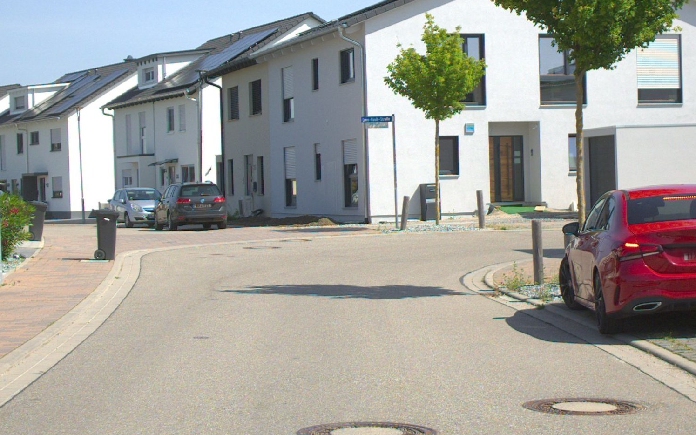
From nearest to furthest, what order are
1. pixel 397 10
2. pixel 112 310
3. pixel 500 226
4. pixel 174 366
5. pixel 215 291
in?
pixel 174 366 → pixel 112 310 → pixel 215 291 → pixel 500 226 → pixel 397 10

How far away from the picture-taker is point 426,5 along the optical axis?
48065 mm

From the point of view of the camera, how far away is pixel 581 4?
2064 centimetres

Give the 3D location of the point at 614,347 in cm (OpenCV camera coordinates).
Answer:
(251, 121, 1503)

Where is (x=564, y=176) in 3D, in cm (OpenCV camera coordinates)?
(669, -125, 4939)

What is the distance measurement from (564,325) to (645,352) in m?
2.65

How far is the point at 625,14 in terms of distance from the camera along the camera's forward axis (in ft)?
65.4

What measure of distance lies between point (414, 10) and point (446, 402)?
123ft

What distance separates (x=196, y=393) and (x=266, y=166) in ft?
164

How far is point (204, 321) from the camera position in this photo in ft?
57.1

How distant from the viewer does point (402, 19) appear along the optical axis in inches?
1883

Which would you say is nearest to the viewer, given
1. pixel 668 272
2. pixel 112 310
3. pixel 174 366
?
pixel 174 366

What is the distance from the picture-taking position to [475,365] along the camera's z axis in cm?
1345

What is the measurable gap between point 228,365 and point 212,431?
339 cm

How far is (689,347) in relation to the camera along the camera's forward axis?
47.0 ft

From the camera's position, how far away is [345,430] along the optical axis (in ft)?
32.8

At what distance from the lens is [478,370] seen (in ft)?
42.9

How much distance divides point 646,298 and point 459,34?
26435mm

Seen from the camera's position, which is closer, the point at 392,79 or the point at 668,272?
the point at 668,272

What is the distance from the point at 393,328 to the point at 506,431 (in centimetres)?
688

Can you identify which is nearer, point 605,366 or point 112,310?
point 605,366

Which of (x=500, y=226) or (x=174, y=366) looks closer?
(x=174, y=366)

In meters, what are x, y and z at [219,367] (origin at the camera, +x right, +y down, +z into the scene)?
(-1.06, 1.24, 13.20)
